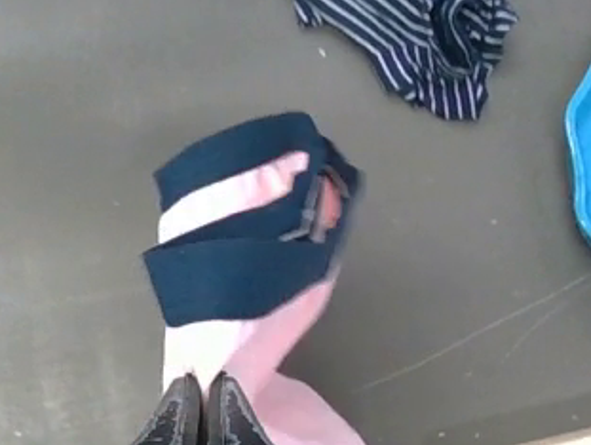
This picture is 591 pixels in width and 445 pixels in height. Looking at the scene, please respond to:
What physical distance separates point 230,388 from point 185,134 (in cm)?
26.1

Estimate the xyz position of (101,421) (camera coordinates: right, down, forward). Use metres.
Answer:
(-0.089, 0.091, 0.330)

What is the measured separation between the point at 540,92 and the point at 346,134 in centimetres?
10.5

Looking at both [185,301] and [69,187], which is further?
[69,187]

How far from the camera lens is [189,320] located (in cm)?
15.6

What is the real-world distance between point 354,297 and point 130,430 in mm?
123

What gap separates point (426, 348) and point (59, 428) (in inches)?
6.93

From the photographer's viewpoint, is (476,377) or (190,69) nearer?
(476,377)

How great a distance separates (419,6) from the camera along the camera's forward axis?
39.4 centimetres

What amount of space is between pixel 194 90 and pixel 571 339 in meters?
0.223

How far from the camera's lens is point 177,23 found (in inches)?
15.65

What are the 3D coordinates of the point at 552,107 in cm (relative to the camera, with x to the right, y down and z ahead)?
(13.1, -5.8, 40.4)

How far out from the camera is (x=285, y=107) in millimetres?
388

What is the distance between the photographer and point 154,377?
1.113ft

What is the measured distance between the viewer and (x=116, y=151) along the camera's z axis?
0.373 metres

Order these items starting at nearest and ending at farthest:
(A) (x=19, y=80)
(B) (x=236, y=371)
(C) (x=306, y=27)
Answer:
(B) (x=236, y=371)
(A) (x=19, y=80)
(C) (x=306, y=27)

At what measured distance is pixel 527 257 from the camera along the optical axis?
37.7 centimetres

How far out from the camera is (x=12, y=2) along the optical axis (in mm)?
392

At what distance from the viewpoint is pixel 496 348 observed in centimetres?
36.1

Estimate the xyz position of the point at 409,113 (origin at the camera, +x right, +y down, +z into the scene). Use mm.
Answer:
(57, -55, 395)

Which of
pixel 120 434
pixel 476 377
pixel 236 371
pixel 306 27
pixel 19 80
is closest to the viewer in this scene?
pixel 236 371

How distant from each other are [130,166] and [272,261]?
0.229 m

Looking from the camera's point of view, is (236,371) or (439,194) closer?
(236,371)
